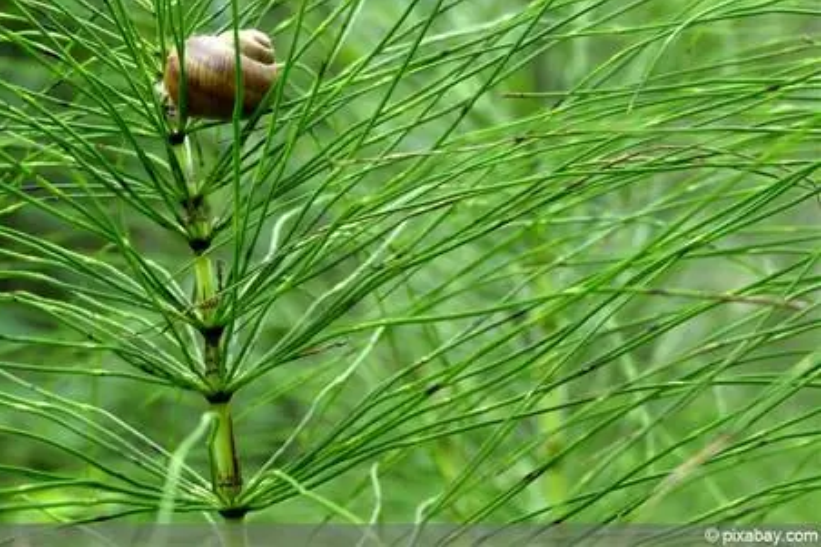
Can I get the width of the vertical stem at (209, 328) in millimeters?
Answer:
7 mm
What would you say the width of the brown snail shell at (220, 73) is?
(A) 38 mm
(B) 21 mm
Answer:
(A)
What's the depth to the brown snail shell at (220, 73)?
(A) 1239 mm
(B) 847 mm
Answer:
(B)
